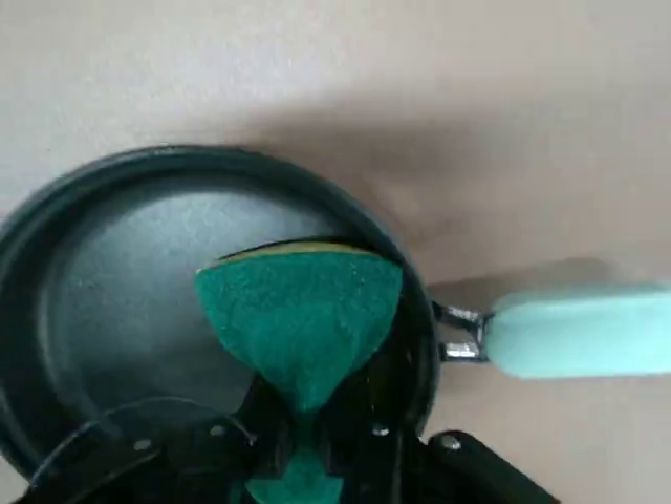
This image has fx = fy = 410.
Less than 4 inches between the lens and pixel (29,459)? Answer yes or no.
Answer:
no
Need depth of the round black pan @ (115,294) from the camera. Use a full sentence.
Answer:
Relative to the camera, the round black pan @ (115,294) sits at a depth of 15.8 centimetres.
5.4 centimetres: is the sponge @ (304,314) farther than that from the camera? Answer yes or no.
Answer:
yes
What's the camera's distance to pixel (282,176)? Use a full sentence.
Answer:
From where the picture was taken, pixel (282,176) is about 12.5 centimetres away.
